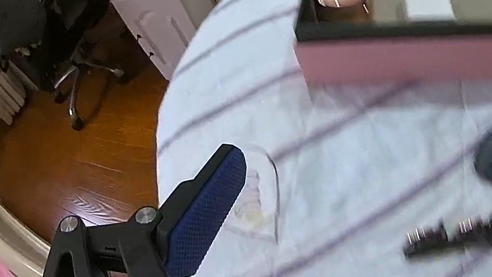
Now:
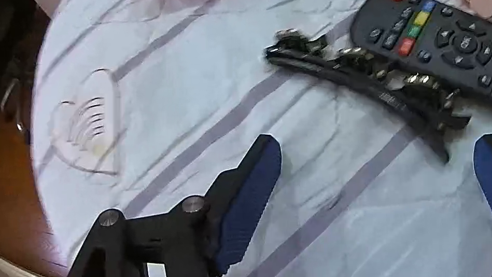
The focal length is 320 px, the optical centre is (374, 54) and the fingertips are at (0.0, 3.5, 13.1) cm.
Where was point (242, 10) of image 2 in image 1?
[391, 124]
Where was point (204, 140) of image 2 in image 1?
[359, 226]
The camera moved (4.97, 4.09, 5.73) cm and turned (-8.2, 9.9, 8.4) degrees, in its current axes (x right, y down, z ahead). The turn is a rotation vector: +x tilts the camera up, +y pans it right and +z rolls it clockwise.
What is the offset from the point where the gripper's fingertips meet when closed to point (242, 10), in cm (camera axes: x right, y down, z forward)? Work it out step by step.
In image 1: (391, 124)
Lens distortion: too large to triangulate
Depth ≈ 16.1 cm
Right of the camera ≈ -7.1 cm
Down from the camera ≈ -2.4 cm
Offset = (right, down, depth) − fingertips = (-7.1, -2.4, 16.1) − (0.0, 3.5, 13.1) = (-7.1, -5.9, 3.0) cm
Between the fingers? no
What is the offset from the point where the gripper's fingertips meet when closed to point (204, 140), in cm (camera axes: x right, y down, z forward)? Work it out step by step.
In image 1: (359, 226)
Lens distortion: too large to triangulate
Depth ≈ 12.1 cm
Right of the camera ≈ -7.4 cm
Down from the camera ≈ 3.7 cm
Offset = (right, down, depth) − fingertips = (-7.4, 3.7, 12.1) − (0.0, 3.5, 13.1) = (-7.4, 0.2, -1.0) cm
Between the fingers? no
